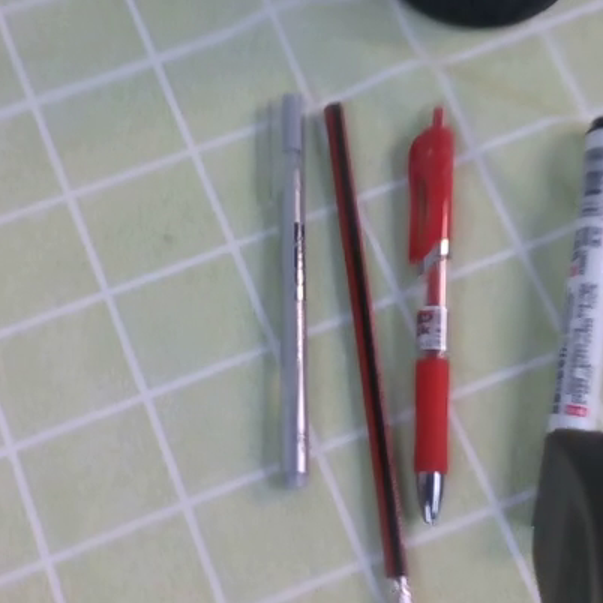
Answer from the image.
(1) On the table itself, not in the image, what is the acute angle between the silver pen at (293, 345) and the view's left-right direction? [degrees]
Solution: Around 90°
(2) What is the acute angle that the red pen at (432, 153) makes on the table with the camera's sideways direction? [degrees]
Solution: Around 89°
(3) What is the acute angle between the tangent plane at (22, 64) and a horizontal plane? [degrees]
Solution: Around 0°
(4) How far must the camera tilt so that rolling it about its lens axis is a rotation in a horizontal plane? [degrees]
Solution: Around 15°
